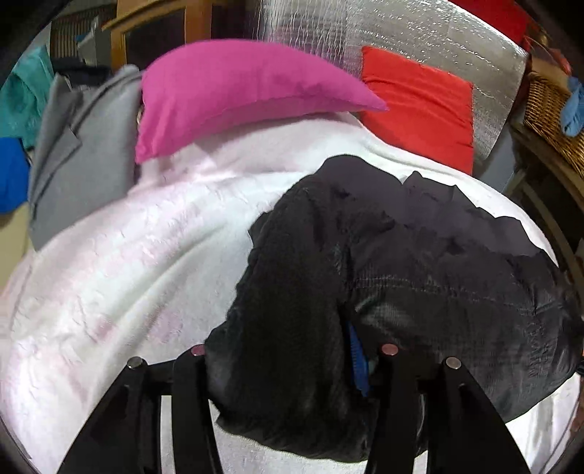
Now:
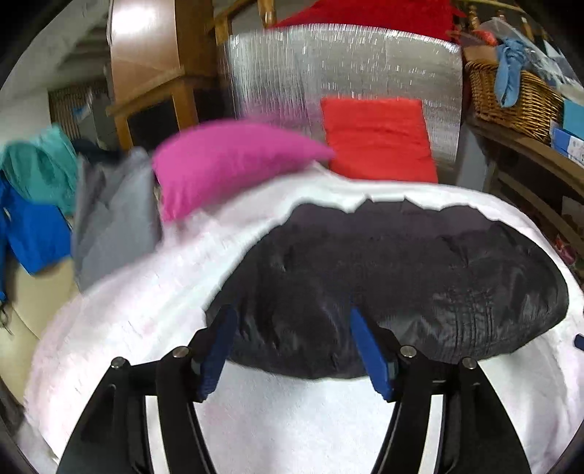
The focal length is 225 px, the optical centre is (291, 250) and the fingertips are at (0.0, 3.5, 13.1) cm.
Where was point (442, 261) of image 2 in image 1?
[516, 299]
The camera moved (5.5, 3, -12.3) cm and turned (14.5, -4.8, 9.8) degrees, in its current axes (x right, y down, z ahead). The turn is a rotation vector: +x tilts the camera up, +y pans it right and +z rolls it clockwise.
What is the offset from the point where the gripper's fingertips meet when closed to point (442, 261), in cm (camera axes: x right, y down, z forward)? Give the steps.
Match in image 1: (516, 299)
Lens distortion: too large to triangulate
Estimated depth ≈ 26.1 cm
Right of the camera ≈ 21.1 cm
Down from the camera ≈ 1.7 cm
From the fingertips = (right, down, depth) - fingertips = (21.1, 1.7, 26.1) - (0.0, 3.5, 13.1) = (21.1, -1.8, 13.0) cm
Would the fingertips close on that exact spot? no
